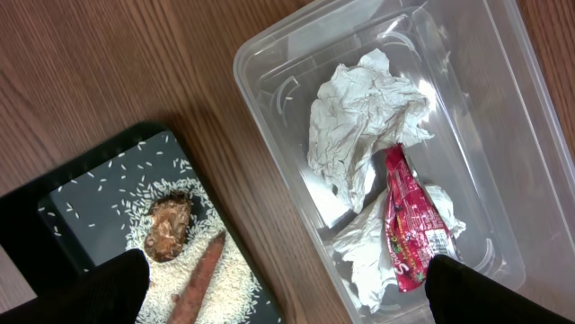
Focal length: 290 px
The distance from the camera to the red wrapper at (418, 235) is 27.3 cm.
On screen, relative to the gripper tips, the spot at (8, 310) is lower.
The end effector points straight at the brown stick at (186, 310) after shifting 10.0 cm to the left and 18.4 cm down.
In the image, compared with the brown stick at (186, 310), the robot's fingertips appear higher.
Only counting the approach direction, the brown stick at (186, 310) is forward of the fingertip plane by 12.2 cm.
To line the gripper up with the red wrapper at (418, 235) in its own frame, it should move 12.2 cm to the right and 10.9 cm down.
